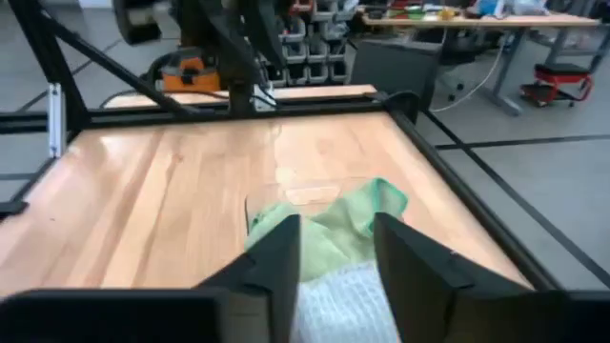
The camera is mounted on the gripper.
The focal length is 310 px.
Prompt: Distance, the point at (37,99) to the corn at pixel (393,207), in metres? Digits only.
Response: can't see any corn

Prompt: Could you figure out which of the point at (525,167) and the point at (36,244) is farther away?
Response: point at (525,167)

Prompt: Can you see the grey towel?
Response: yes

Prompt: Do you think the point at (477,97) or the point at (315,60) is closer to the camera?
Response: point at (315,60)

